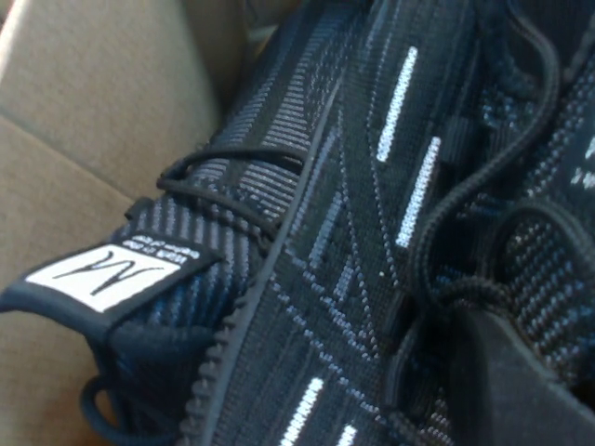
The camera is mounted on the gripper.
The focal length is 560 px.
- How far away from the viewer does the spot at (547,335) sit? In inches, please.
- Approx. 3.9 inches
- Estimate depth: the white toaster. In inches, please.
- Not in this picture
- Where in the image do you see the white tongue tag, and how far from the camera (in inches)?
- (103,275), 5.8 inches
